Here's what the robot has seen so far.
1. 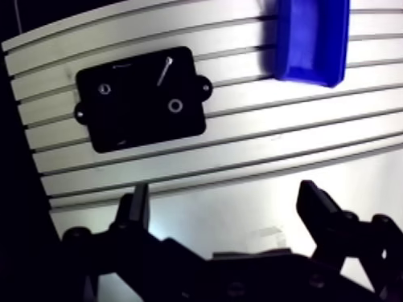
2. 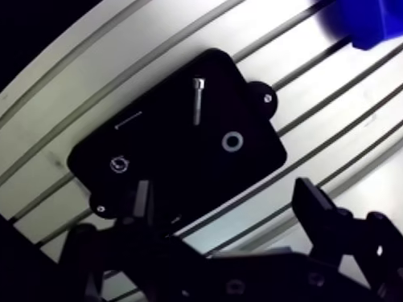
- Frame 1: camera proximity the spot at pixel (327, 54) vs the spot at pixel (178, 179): the spot at pixel (327, 54)
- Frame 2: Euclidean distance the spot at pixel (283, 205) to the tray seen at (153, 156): 7.2 inches
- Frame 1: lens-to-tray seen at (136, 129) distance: 20.3 inches
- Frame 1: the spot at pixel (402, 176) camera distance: 22.5 inches
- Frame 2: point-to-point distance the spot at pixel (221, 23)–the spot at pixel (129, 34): 3.5 inches
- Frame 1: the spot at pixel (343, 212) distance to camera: 5.3 inches
